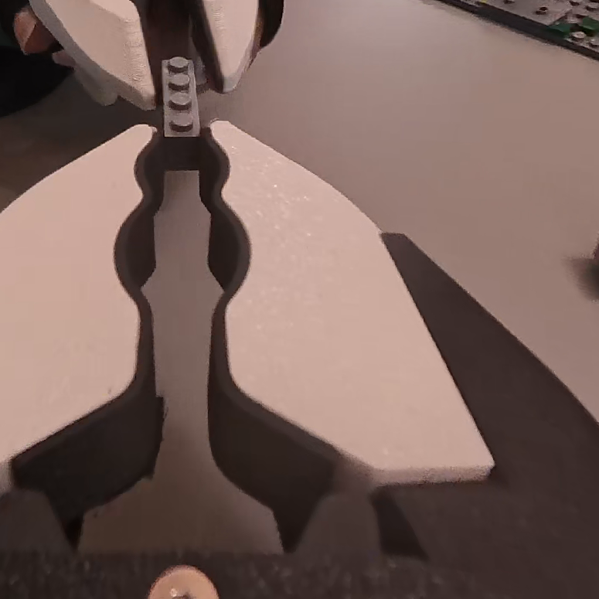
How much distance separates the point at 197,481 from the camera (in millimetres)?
187

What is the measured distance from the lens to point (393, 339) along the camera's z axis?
84 millimetres

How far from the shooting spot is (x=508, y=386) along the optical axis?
8.1 cm

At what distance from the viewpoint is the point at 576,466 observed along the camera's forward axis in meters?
0.075

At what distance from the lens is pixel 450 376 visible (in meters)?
0.081

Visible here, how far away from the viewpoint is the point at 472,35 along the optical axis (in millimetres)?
295
